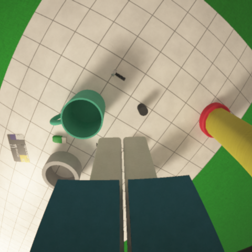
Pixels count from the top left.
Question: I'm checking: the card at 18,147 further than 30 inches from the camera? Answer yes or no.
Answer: no

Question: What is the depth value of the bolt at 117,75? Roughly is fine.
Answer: approximately 14 inches

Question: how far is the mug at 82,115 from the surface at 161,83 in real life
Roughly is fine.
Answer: approximately 7 inches

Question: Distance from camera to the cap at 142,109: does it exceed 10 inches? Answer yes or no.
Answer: yes

